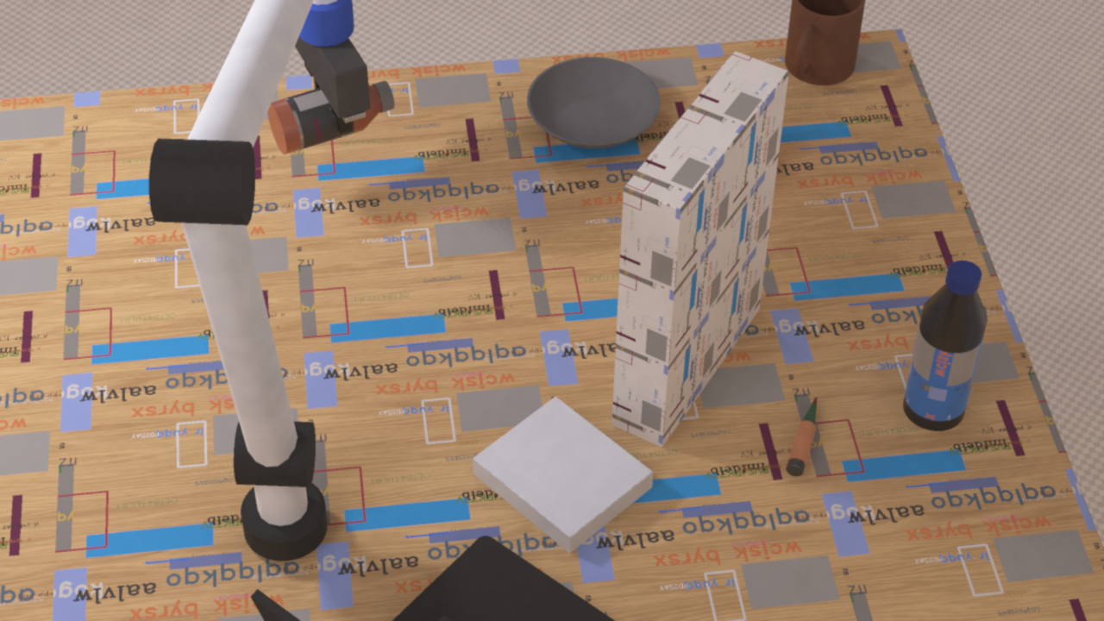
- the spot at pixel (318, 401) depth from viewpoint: 1.92 m
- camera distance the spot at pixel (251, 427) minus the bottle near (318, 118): -0.35 m
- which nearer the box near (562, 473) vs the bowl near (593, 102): The box
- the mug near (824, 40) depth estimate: 2.19 m
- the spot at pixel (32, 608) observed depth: 1.76 m
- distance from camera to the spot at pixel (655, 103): 2.18 m
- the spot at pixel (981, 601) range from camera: 1.77 m
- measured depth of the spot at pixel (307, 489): 1.81 m
